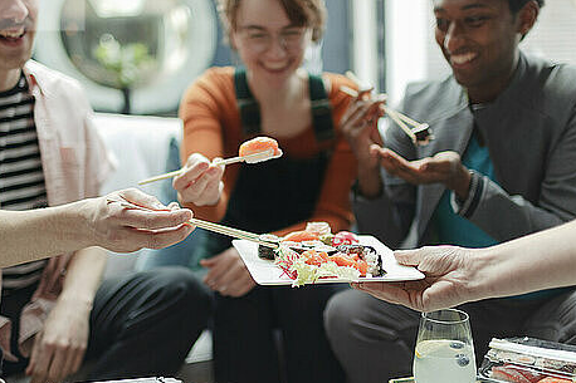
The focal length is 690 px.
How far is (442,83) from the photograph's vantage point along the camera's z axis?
73.1 inches

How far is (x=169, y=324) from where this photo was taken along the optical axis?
1671 mm

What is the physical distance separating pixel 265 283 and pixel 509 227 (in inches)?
27.1

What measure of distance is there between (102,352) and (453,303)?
2.89 feet

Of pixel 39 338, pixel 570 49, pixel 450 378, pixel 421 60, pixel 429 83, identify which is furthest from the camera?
pixel 421 60

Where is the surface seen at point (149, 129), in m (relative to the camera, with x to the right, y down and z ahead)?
(-0.45, -0.20, 2.22)

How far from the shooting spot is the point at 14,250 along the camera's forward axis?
1296mm

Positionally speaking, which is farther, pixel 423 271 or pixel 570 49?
pixel 570 49

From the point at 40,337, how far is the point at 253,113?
2.65ft

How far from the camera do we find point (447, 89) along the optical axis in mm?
1834

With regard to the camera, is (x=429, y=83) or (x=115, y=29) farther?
(x=115, y=29)

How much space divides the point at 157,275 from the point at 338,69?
2.55 meters

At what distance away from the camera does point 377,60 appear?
371cm

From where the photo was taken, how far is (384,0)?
142 inches

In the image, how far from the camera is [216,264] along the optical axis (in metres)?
1.81

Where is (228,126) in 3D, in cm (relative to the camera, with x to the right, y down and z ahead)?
(-17, -18, 194)

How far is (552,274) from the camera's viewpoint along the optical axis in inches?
42.3

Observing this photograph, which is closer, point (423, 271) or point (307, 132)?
point (423, 271)

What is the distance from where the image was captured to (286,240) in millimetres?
1420

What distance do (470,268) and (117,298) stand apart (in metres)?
0.88

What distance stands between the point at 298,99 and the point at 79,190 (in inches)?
26.3

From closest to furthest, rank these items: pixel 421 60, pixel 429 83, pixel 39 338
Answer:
pixel 39 338 < pixel 429 83 < pixel 421 60

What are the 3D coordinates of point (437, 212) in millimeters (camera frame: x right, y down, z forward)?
(382, 55, 1777)
